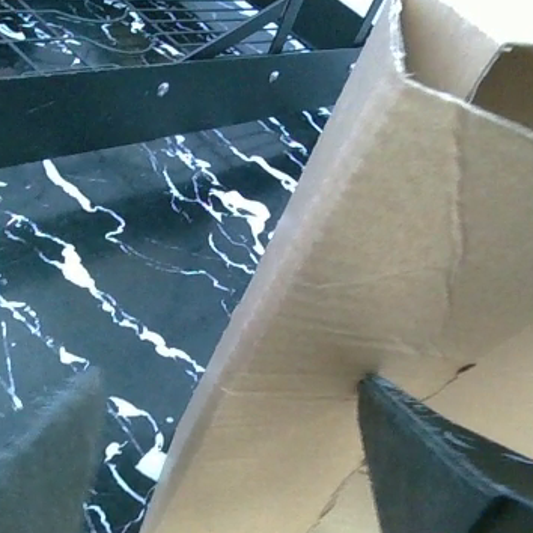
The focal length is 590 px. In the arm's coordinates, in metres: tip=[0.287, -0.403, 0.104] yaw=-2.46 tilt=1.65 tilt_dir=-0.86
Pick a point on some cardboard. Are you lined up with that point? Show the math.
Cardboard: pixel (458, 214)
Going straight down, the gripper lands at: (234, 375)
Gap right in the image ≈ 0.020 m
Gap up in the image ≈ -0.006 m (measured in the arm's xy plane; from this camera angle, the point appears above the landing spot)
Image right, in the arm's axes = (cos(yaw), sin(yaw)) = (cos(-2.46), sin(-2.46)) = (-0.777, -0.630)
Image up, in the arm's axes = (-sin(yaw), cos(yaw)) = (0.630, -0.777)
Move = gap right × image right + gap up × image up = 0.020 × (-0.777, -0.630) + (-0.006) × (0.630, -0.777) = (-0.019, -0.008) m
Target = tip + move = (0.287, -0.403) + (-0.019, -0.008) = (0.268, -0.411) m
Distance to move = √((-0.019)² + (-0.008)²) = 0.021 m
Lined up (within 0.02 m)? 0.021 ≥ 0.02, so no
